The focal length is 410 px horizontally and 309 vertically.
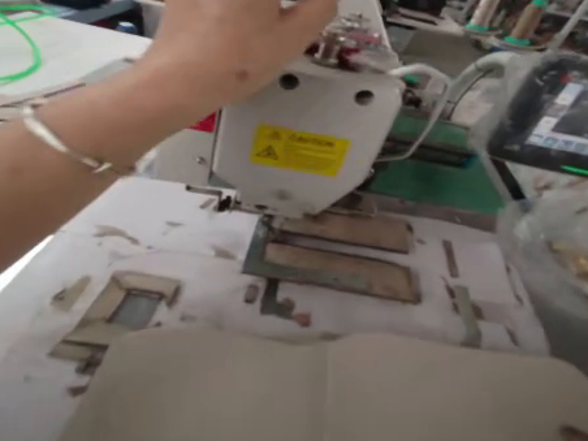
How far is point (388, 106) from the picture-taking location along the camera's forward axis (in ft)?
0.809

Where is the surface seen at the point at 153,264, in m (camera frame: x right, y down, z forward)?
(-0.127, 0.050, 0.396)

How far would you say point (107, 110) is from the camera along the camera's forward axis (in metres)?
0.160

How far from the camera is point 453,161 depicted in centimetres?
61.4

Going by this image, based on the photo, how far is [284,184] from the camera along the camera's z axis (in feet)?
1.003

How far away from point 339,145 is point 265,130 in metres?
0.051

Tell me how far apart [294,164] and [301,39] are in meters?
0.123

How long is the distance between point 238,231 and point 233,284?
3.16 inches

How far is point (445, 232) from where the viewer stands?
0.512 meters

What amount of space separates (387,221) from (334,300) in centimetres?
13.4

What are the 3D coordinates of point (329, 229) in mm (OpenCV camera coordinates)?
(38, 11, 447)

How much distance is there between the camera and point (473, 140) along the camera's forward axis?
0.411 meters

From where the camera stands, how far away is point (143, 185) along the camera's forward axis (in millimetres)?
469

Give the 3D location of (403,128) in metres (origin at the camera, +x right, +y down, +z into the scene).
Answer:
(0.210, -0.236, 0.762)

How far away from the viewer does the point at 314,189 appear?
1.008ft

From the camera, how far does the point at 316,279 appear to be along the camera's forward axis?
1.319 feet
